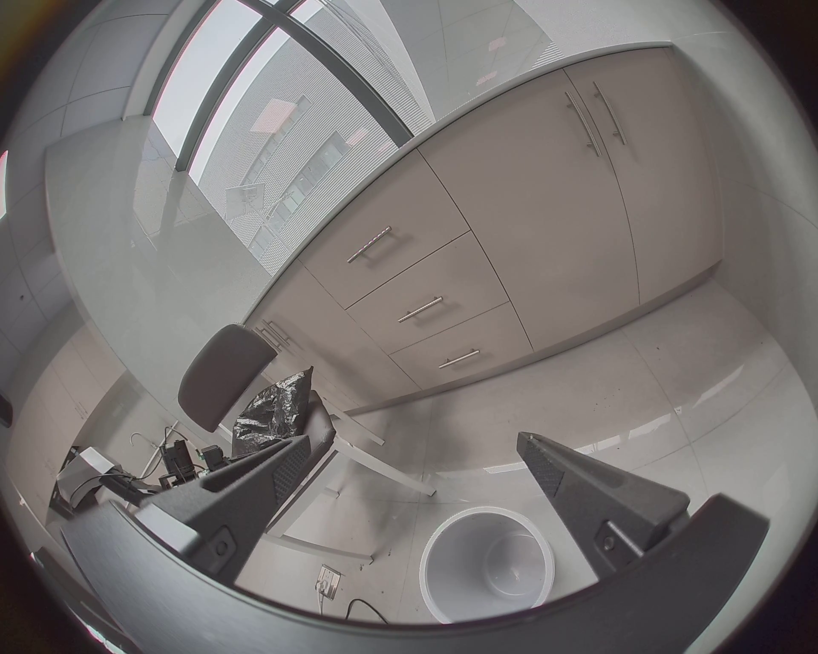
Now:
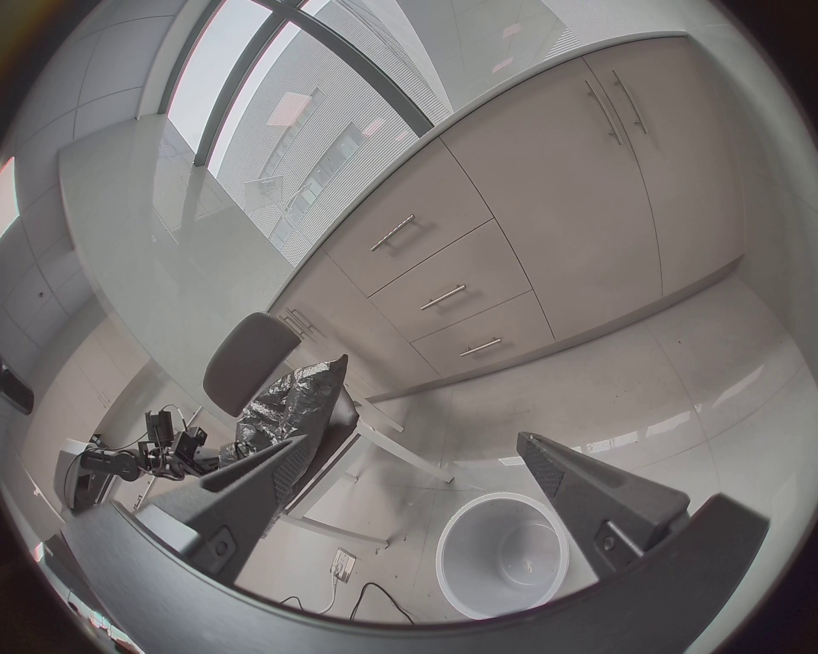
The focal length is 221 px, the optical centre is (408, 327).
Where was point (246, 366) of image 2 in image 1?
[222, 379]
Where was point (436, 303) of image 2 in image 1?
[413, 315]
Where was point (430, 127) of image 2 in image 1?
[409, 138]
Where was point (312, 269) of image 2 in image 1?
[289, 280]
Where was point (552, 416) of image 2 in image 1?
[532, 425]
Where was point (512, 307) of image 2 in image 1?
[490, 318]
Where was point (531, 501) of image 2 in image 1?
[513, 514]
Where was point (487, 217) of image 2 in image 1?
[464, 229]
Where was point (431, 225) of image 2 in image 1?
[409, 236]
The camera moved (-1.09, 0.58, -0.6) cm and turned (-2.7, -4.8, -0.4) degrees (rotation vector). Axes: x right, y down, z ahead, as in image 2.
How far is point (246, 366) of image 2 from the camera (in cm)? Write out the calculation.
Same point in image 1: (222, 379)
Lens distortion: too large to triangulate
Estimated depth: about 65.0 cm
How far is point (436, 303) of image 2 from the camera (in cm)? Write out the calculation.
Same point in image 1: (413, 315)
Lens distortion: small
Corrected for the turn = (413, 315) rotated by (2.7, 4.8, 0.4) degrees = (432, 305)
Disparity in x = 432 - 436 = -4 px, too small to triangulate
Estimated depth: about 63.5 cm
